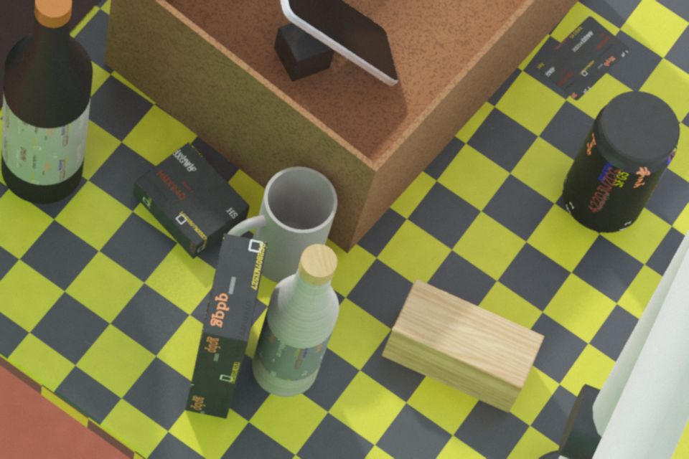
**Question:** How far is the box at pixel (226, 325) from me, looking through this camera?
**Answer:** Approx. 1.97m.

**Question:** What distance separates the block at pixel (463, 346) from the camera?
**Answer:** Approx. 2.12m.

**Question:** Compute the depth of the cube at pixel (301, 52) in camera coordinates.
**Answer:** Approx. 2.25m.

